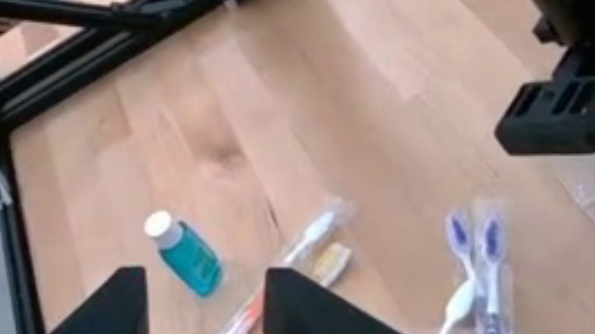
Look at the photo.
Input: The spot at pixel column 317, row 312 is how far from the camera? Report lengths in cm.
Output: About 9.0 cm.
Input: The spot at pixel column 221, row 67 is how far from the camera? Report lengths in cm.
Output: About 74.7 cm.
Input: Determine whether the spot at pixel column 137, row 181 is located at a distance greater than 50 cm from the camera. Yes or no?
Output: Yes.
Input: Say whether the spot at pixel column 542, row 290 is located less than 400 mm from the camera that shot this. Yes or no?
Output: No.
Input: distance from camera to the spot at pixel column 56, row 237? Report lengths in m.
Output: About 0.689 m.
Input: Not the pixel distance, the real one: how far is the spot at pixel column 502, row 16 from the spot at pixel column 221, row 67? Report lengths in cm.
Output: About 26.3 cm.
